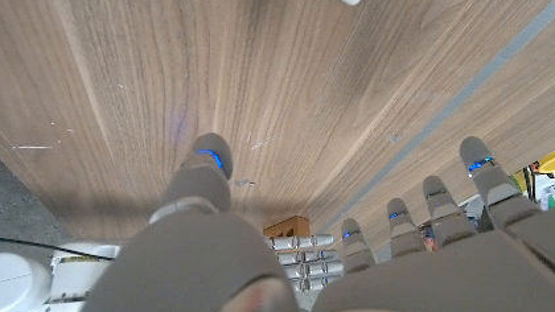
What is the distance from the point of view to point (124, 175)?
418 mm

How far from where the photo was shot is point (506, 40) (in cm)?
24.3

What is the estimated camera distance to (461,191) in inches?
20.60

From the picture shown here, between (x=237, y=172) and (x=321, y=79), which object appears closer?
(x=321, y=79)

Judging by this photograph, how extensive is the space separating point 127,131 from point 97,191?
15.7 cm

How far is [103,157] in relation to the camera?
1.255 ft

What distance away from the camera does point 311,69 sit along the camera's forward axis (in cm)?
27.2

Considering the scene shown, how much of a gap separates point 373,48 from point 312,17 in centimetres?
6.1

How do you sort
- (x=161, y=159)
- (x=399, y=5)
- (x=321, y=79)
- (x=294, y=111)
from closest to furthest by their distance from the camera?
(x=399, y=5) → (x=321, y=79) → (x=294, y=111) → (x=161, y=159)

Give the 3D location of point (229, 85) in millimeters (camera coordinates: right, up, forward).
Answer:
(-41, 59, 289)

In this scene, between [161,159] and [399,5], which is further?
[161,159]

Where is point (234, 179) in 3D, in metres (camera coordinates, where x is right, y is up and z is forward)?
(-0.058, -0.032, 0.441)

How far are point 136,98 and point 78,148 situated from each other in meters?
0.116

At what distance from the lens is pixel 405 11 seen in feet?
0.733

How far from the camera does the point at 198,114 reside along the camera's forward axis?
321 mm

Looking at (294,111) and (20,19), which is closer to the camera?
(20,19)

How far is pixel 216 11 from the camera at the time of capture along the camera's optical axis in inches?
9.02

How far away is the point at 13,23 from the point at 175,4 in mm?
110

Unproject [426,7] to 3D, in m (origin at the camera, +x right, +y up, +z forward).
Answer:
(0.117, 0.106, 0.220)

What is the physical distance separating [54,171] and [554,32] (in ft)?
1.814

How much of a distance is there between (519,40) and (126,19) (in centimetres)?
32.6

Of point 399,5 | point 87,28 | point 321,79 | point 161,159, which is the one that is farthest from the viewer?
point 161,159

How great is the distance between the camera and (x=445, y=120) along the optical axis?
13.31 inches
